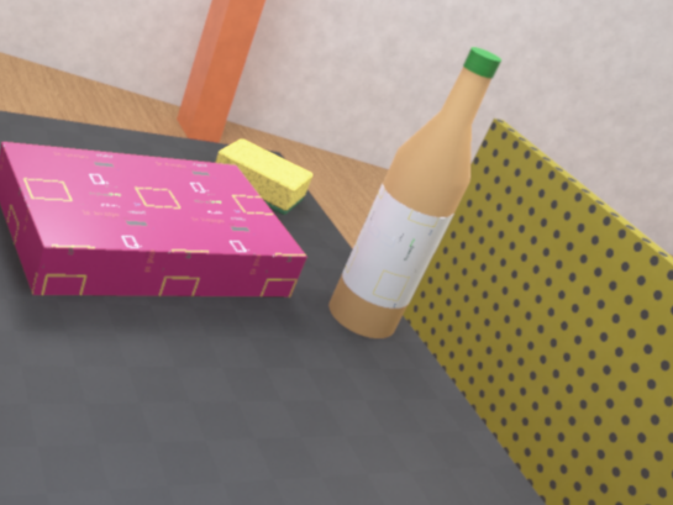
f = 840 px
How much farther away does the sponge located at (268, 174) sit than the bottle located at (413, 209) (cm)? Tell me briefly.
Close to 22.8 cm.
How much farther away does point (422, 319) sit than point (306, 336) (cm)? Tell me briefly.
Close to 64.3 cm.
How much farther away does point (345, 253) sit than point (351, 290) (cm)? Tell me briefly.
Close to 15.5 cm.
